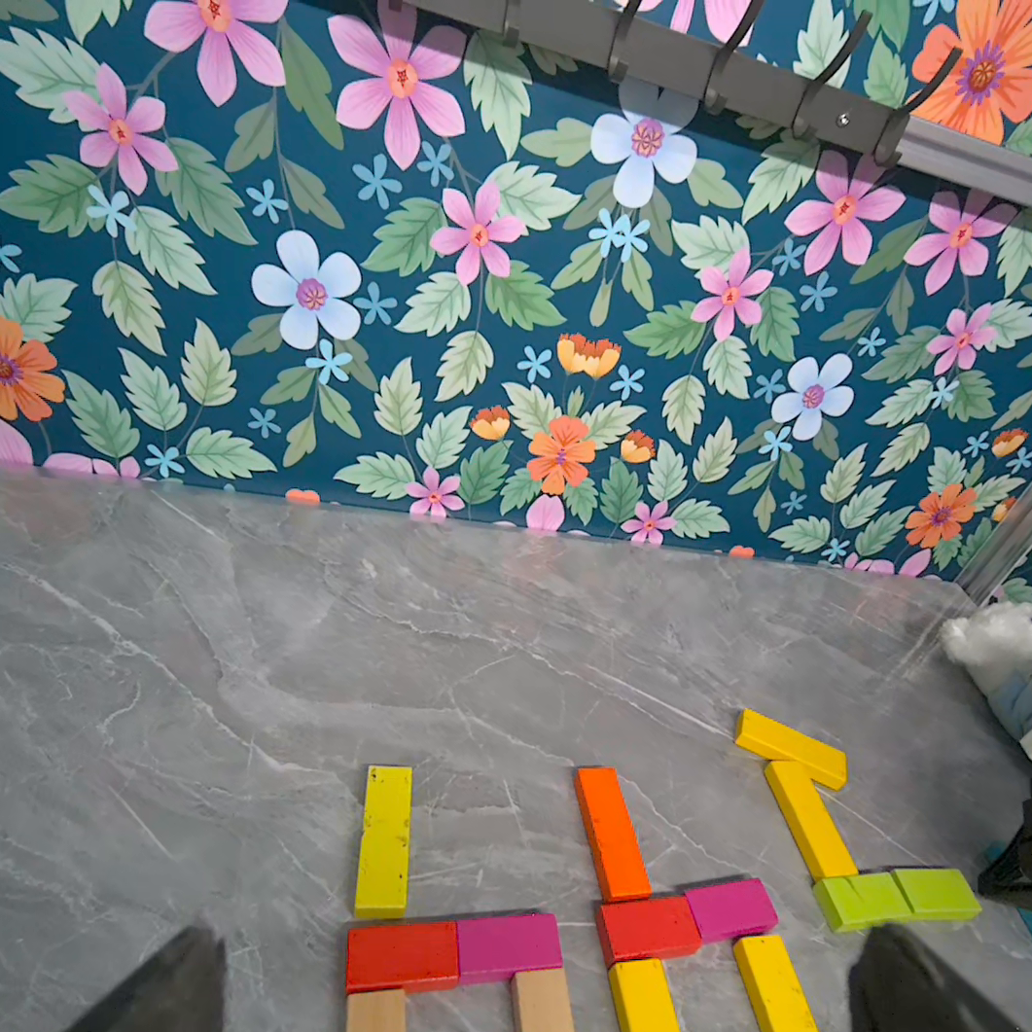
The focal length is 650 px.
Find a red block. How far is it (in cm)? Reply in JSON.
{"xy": [394, 954], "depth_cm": 35.7}
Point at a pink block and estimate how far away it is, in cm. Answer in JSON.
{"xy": [504, 945], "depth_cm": 37.6}
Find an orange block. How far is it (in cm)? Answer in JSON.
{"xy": [601, 800], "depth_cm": 46.3}
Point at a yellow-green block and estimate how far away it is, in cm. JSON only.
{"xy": [790, 1031], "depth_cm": 38.1}
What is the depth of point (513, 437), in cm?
65.1
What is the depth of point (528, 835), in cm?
44.4
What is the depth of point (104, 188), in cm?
48.0
